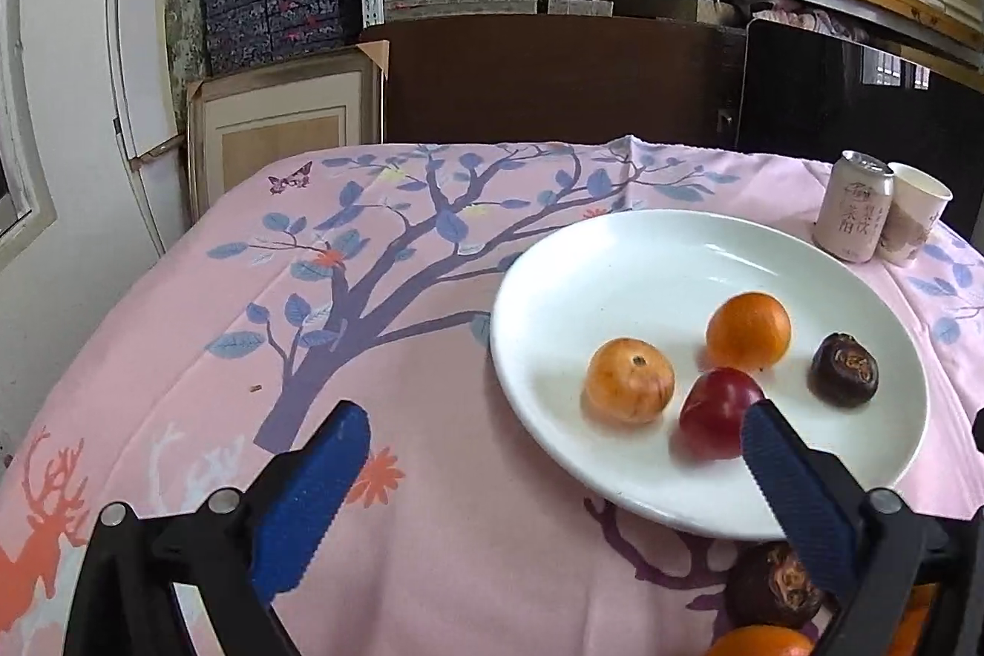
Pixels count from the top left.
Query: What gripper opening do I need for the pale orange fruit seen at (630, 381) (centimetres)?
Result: 4.1 cm wide.
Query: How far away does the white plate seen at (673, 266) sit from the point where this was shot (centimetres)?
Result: About 31.6 cm.
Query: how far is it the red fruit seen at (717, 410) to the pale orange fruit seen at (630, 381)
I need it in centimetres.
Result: It comes to 4.1 cm.
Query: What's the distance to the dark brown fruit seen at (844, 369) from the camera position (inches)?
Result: Depth: 8.2 in.
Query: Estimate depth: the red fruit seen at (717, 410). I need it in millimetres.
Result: Its depth is about 176 mm.
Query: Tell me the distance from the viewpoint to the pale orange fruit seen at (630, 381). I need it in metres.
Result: Roughly 0.196 m from the viewpoint.
